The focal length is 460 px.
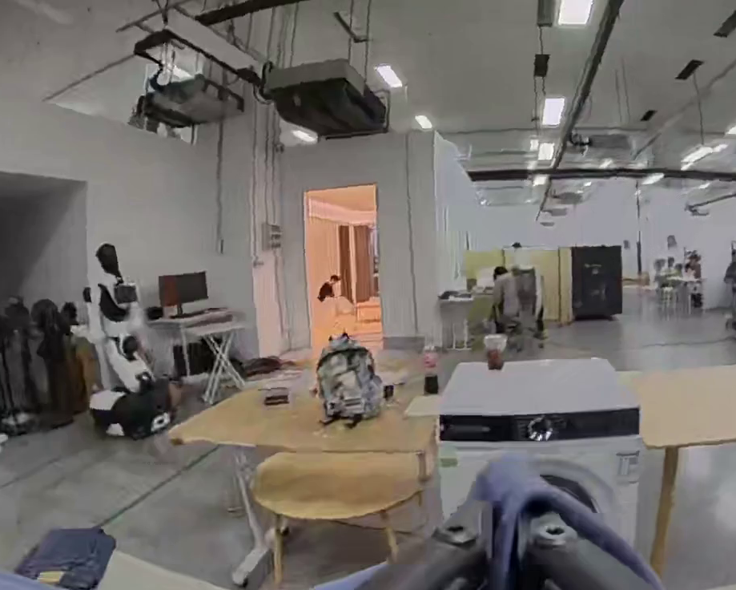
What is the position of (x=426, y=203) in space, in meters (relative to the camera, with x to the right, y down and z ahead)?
(0.778, -1.271, 6.216)

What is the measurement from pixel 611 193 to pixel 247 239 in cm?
594.9

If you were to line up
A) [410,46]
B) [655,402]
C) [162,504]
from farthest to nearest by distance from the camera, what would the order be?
[410,46] → [162,504] → [655,402]

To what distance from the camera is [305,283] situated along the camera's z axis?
268.93 inches

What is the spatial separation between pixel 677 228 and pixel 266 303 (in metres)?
6.704

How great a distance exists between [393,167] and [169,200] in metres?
3.120

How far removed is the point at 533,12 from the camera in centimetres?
605.6

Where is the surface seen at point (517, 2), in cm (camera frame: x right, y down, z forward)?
(200.9, -457.1, 587.7)

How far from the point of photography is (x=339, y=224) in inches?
284.10

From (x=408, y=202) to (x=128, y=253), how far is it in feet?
12.277

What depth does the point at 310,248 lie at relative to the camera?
288.33 inches

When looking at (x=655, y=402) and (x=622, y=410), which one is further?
(x=655, y=402)

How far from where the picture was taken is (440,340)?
6242 millimetres

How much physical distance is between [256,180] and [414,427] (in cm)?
554.0

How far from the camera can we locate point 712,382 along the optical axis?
139.9 cm

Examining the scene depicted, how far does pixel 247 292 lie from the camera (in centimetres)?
622.0

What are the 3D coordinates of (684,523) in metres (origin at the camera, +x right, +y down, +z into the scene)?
(1.469, 1.146, 1.647)

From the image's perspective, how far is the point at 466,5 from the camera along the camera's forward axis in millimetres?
6094

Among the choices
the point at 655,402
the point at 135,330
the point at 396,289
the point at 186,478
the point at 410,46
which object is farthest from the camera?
the point at 410,46

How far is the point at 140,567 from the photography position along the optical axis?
0.979 m

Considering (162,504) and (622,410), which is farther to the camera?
(162,504)

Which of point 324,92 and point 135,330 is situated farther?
point 324,92

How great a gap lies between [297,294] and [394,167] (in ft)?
7.634
